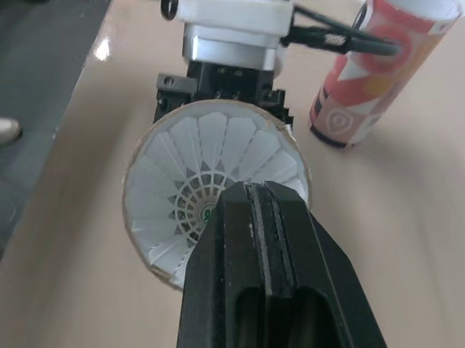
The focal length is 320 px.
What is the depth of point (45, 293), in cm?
20.5
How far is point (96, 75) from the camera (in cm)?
32.5
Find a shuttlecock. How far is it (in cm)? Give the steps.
Location: (203, 155)
Edges: (128, 235), (279, 125)
Span in pixels = sqrt((279 - 128)**2 + (235 - 125)**2) = 187 px
True span ~ 7.5 cm
Depth = focal length * true span / span in pixels = 320 * 7.5 / 187 = 12.8 cm
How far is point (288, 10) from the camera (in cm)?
15.2
